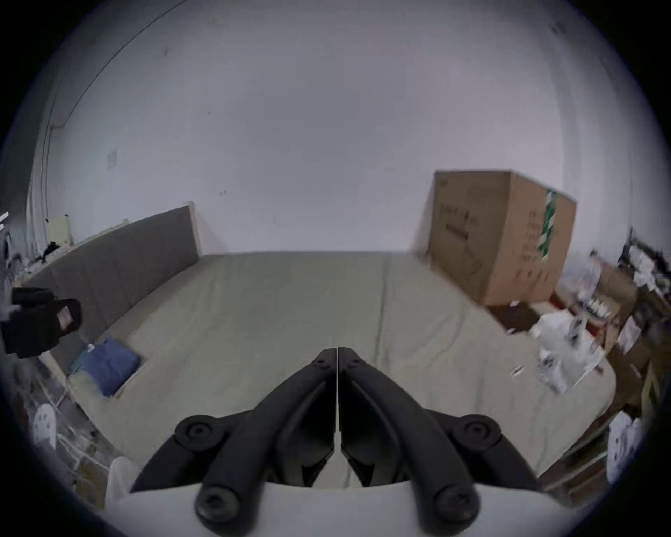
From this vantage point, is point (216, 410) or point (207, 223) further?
point (207, 223)

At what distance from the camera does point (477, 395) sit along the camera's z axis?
306 mm

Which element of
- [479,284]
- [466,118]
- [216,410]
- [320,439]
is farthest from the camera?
[466,118]

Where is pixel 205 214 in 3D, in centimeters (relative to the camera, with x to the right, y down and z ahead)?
(-84.5, -35.1, 108.6)

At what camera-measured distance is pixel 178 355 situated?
1.315 feet

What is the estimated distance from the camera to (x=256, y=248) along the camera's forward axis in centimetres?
117.6

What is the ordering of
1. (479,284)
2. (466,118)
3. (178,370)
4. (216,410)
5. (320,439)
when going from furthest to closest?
1. (466,118)
2. (479,284)
3. (178,370)
4. (216,410)
5. (320,439)

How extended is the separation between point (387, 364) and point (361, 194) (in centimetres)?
88.5

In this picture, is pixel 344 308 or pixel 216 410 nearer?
pixel 216 410

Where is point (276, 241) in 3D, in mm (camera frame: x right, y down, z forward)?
(-357, -165, 1158)

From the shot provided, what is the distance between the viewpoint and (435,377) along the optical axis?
0.373m

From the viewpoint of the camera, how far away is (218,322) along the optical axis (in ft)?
1.812

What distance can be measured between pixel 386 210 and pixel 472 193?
50.0cm

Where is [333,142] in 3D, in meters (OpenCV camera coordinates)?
(-0.008, -0.675, 0.923)

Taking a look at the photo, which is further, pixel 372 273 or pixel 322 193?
pixel 322 193

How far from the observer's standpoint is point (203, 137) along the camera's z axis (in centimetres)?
87.7

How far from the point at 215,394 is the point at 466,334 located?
0.678 metres

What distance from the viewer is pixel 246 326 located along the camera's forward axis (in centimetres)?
54.2

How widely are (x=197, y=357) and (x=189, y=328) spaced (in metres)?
0.150

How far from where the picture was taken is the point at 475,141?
0.844 metres

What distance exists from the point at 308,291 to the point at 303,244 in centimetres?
49.0

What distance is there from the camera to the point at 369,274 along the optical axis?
2.848 feet

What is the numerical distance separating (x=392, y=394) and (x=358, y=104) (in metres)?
1.202
